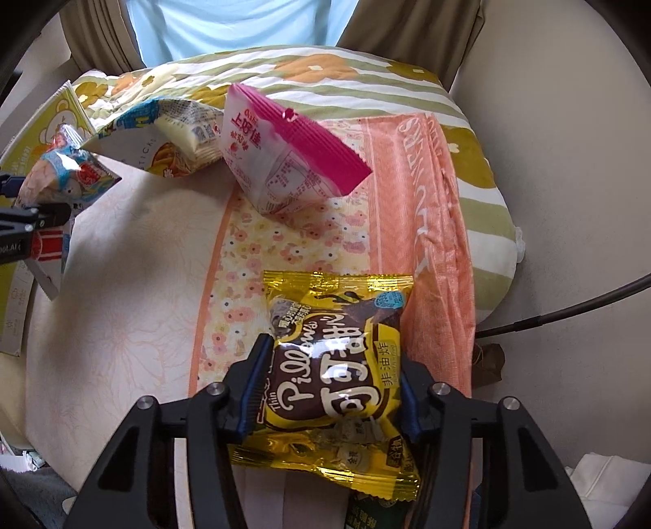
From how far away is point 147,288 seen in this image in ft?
0.484

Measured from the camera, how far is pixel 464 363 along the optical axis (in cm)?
8.7

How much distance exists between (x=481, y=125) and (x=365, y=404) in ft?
3.342

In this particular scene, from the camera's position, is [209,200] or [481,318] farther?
[481,318]

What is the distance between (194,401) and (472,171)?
59.5 cm

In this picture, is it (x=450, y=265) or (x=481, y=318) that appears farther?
(x=481, y=318)

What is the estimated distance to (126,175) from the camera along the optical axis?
0.189 metres

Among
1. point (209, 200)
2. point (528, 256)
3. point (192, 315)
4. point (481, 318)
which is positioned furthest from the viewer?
point (528, 256)

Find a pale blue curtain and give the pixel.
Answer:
[228,24]

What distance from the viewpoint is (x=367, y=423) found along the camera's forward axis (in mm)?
77

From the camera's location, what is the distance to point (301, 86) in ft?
1.882

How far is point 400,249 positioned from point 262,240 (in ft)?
0.318

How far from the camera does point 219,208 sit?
0.177 m

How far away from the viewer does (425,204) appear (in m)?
0.140

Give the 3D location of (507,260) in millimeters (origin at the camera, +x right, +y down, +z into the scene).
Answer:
(351, -34, 384)

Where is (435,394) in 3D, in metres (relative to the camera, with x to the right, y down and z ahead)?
(0.037, 0.039, 0.071)

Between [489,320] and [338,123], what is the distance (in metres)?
0.708

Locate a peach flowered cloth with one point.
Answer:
(411, 195)

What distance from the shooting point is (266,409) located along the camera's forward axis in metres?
0.081
